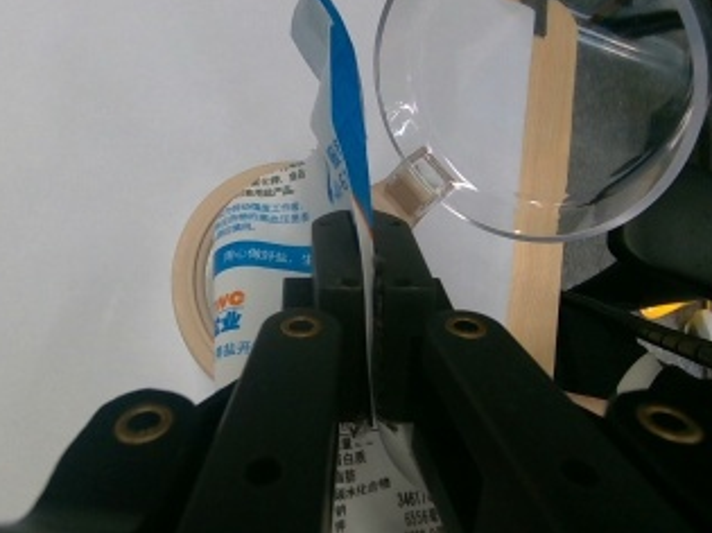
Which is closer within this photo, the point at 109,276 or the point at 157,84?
the point at 109,276

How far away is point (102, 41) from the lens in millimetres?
245

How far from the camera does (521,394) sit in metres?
0.07

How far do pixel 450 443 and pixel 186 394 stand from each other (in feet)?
0.58

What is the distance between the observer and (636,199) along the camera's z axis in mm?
116

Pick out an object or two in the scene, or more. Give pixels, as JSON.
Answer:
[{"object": "bag", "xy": [335, 129]}, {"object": "clear plastic cup", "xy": [532, 118]}]

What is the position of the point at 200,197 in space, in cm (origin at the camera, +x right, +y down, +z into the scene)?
(-7.9, -3.5, 24.2)

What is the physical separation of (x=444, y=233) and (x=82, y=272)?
185 millimetres

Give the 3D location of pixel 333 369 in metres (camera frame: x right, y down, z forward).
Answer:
(-0.003, 0.015, 0.069)

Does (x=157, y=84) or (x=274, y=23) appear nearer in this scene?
(x=157, y=84)

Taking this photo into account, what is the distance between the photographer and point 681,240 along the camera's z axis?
35.8 cm

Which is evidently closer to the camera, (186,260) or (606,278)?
(186,260)

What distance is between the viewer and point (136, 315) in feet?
0.73

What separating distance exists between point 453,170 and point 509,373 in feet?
0.31

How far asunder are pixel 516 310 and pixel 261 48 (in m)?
0.20

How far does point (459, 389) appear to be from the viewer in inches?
2.64

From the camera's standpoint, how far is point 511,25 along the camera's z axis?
0.32 meters

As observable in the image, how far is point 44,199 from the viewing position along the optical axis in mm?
221
